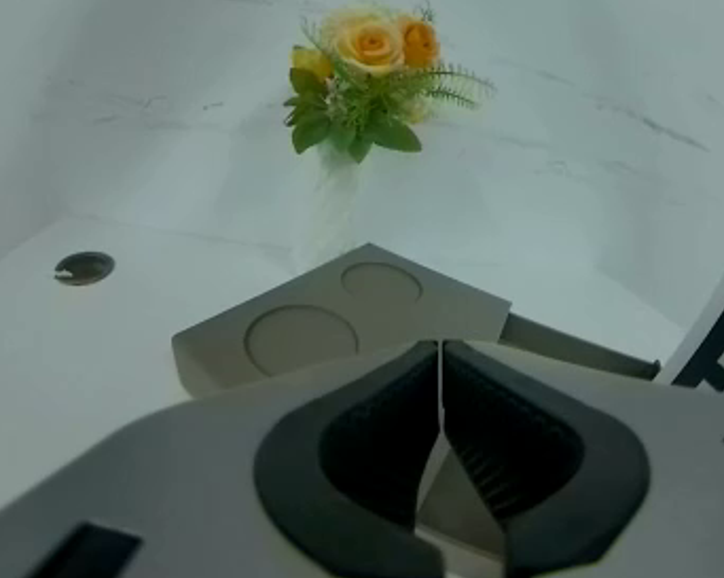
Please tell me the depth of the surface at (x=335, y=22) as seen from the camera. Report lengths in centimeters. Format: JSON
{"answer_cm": 19.6}
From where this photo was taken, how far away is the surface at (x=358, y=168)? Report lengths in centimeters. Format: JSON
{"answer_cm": 29.5}
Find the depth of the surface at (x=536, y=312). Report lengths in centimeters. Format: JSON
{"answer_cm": 38.8}
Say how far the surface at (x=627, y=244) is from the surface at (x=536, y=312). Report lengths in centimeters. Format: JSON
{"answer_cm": 34.2}
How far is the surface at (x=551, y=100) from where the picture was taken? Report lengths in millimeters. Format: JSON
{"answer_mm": 340}
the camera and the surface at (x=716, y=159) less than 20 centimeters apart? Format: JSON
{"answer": false}
